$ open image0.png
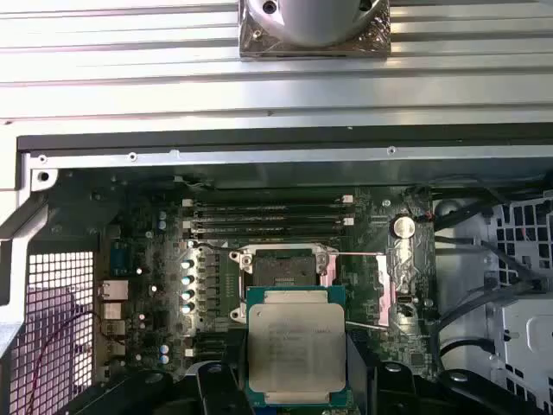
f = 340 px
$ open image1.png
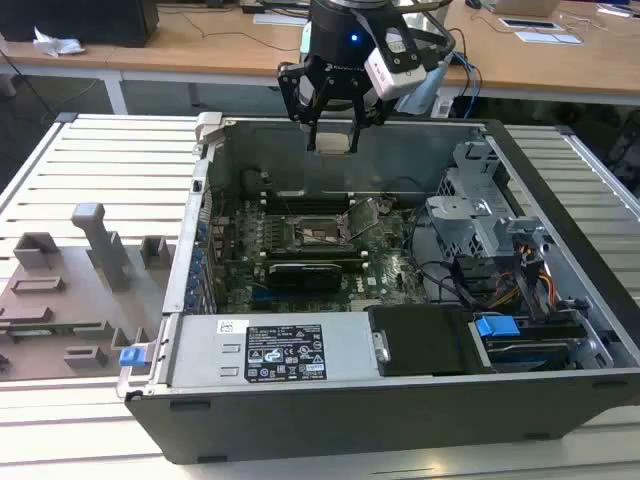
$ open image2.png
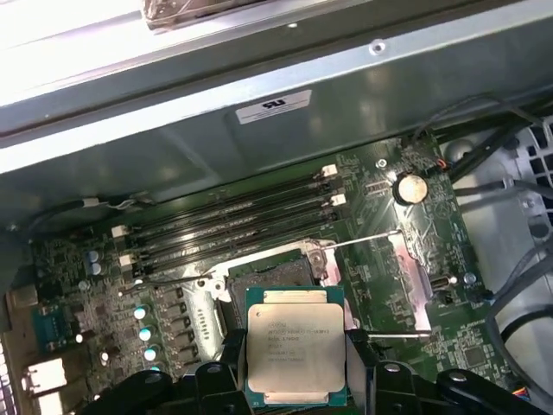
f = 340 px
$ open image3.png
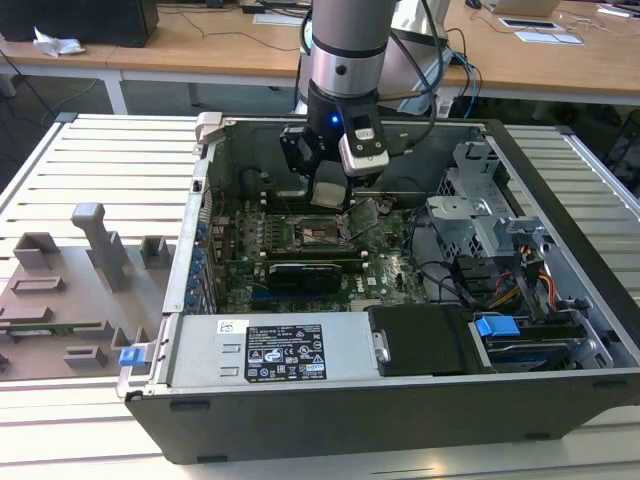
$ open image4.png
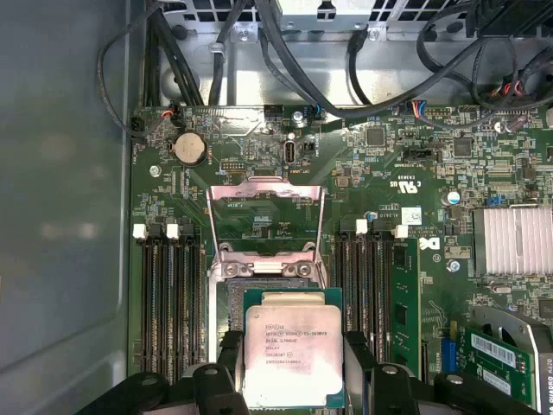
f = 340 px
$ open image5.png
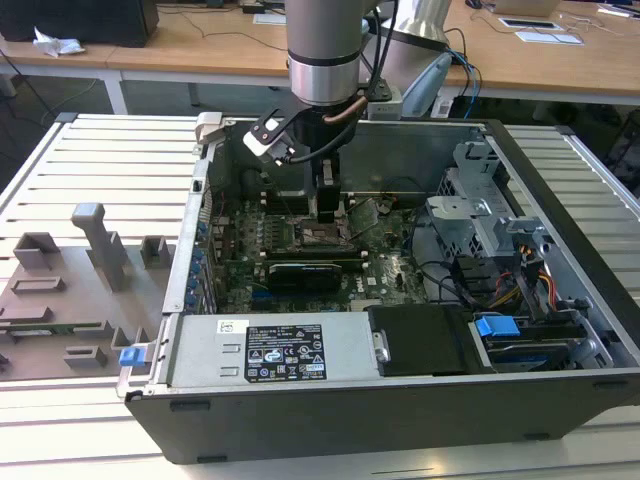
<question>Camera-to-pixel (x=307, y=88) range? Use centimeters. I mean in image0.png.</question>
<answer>18.5 cm.</answer>
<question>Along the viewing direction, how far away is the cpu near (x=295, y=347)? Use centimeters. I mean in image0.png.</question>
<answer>15.0 cm, roughly.</answer>
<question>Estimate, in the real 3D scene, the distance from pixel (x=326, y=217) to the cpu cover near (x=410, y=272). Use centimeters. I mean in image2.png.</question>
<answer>About 7.1 cm apart.</answer>
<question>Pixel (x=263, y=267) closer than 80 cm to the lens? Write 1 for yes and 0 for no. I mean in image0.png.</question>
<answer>1</answer>
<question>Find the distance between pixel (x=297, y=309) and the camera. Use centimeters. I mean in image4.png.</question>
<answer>Close to 15.6 cm.</answer>
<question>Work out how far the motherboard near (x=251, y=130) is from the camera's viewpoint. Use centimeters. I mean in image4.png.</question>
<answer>I'd estimate 22.9 cm.</answer>
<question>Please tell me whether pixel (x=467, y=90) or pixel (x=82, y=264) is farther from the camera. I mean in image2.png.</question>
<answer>It's pixel (x=82, y=264).</answer>
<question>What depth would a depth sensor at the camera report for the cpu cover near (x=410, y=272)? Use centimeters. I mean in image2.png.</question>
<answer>I'd say 23.8 cm.</answer>
